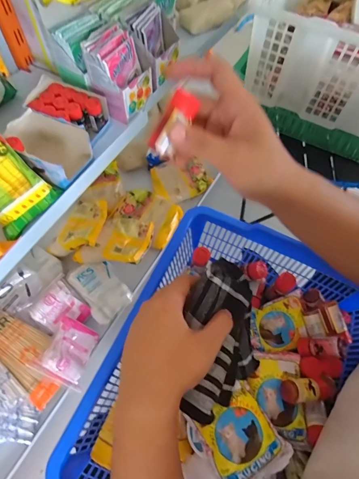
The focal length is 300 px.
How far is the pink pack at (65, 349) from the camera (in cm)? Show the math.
Opposite edges: (83, 324), (52, 379)
Actual size ~ 14.3 cm
Apparent size = sqrt((83 - 52)**2 + (379 - 324)**2) = 63 px
Distance from the camera = focal length * actual size / apparent size = 300 * 14.3 / 63 = 68.1 cm
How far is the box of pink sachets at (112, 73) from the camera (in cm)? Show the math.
Opposite edges: (92, 33), (139, 110)
Actual size ~ 15.1 cm
Apparent size = sqrt((139 - 92)**2 + (110 - 33)**2) = 90 px
Distance from the camera = focal length * actual size / apparent size = 300 * 15.1 / 90 = 50.3 cm
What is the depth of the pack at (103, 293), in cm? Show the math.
Opposite edges: (78, 267), (114, 317)
Actual size ~ 16.0 cm
Apparent size = sqrt((114 - 78)**2 + (317 - 267)**2) = 62 px
Distance from the camera = focal length * actual size / apparent size = 300 * 16.0 / 62 = 77.4 cm
